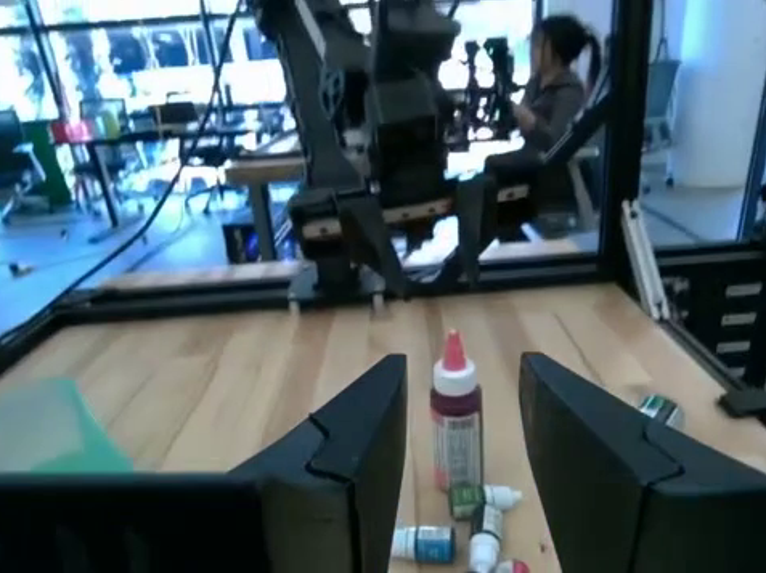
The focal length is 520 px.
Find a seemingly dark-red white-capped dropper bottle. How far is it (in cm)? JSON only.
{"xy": [456, 403], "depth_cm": 32.9}
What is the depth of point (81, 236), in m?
4.09
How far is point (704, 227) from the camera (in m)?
3.33
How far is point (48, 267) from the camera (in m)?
3.46
